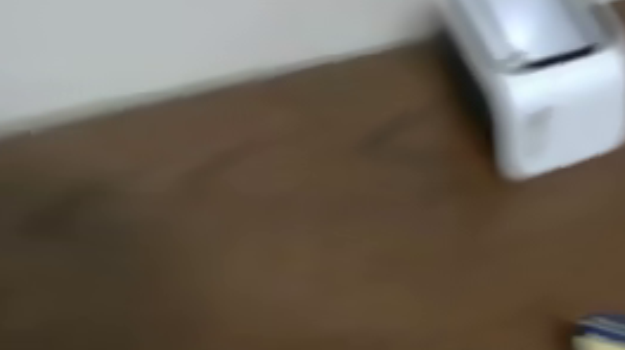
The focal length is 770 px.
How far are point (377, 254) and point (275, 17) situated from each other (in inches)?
7.28

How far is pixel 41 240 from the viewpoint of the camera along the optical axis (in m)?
0.443

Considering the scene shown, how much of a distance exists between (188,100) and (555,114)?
0.800ft

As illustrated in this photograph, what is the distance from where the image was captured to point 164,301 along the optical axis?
1.324 ft

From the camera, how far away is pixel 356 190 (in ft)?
1.476

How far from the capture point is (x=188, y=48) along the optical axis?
1.673ft

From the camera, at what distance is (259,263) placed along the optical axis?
0.417 m

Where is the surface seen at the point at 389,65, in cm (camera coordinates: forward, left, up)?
(54.0, -5.6, 7.7)

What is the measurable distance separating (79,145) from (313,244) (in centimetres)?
17.5

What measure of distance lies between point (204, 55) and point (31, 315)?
19.9cm

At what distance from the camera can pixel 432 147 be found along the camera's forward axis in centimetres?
47.3

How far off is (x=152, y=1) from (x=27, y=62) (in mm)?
84

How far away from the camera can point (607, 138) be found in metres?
0.435

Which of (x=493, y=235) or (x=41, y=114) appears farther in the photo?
(x=41, y=114)

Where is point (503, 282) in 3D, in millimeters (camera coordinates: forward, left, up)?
(391, -100, -56)

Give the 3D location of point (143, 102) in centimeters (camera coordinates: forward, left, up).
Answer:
(52.7, 10.9, 4.8)

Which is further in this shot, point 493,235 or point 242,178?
point 242,178

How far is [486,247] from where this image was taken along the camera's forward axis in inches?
16.12

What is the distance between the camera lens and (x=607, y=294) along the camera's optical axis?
0.377 meters

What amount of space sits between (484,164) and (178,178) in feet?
0.599
